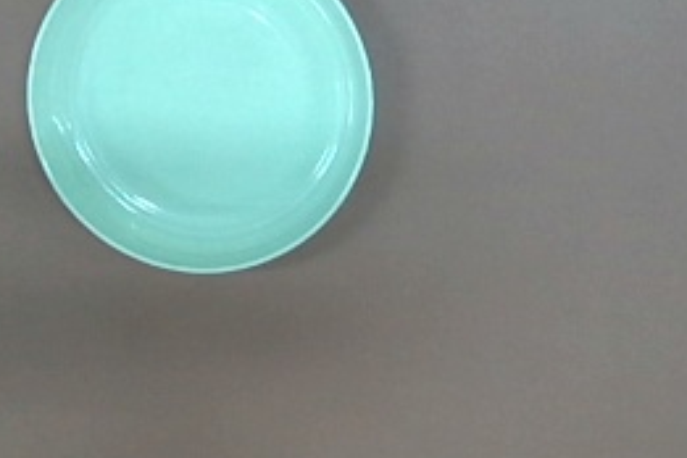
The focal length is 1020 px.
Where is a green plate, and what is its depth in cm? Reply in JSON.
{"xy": [198, 75], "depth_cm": 59.9}
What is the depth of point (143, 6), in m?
0.593
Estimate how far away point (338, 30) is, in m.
0.580
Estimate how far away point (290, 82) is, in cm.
59.7
